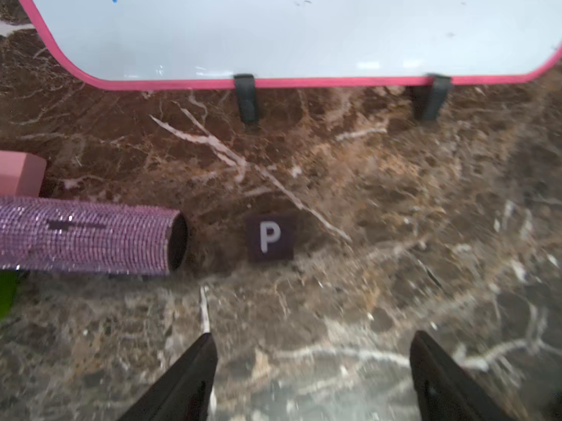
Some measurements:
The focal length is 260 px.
**Question:** Looking at this frame, should the TCP go left to align with the glittery pink microphone at [64, 234]?
**Answer:** Yes

**Question:** What's the remaining forward stroke to the glittery pink microphone at [64, 234] in mm? Use a full sentence.
**Answer:** In the pointing direction, the distance still to close between the jaws and the glittery pink microphone at [64, 234] is 51 mm.

